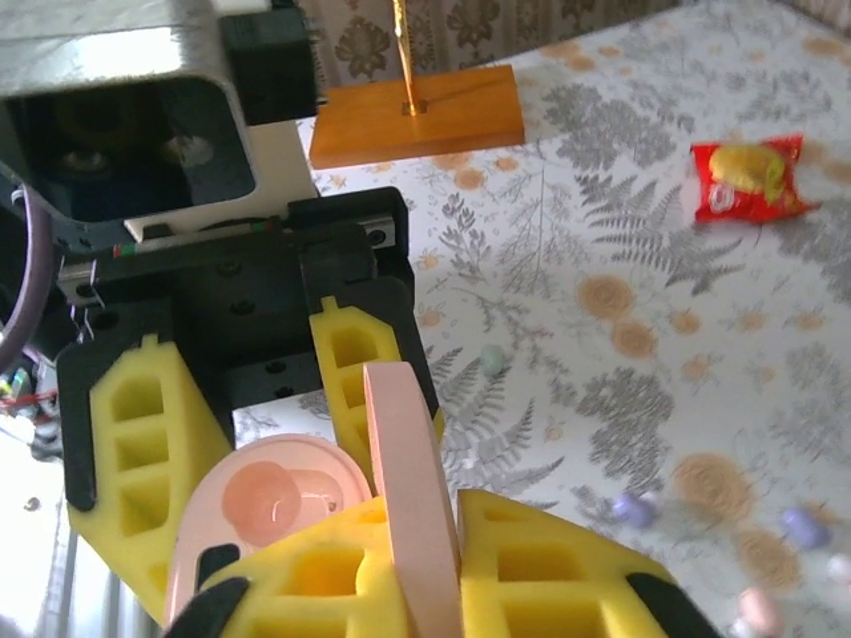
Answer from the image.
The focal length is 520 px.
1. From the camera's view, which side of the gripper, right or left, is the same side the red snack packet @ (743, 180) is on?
right
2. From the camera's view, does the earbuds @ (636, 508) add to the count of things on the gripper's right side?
yes
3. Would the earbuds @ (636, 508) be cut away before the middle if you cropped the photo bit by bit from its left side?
no
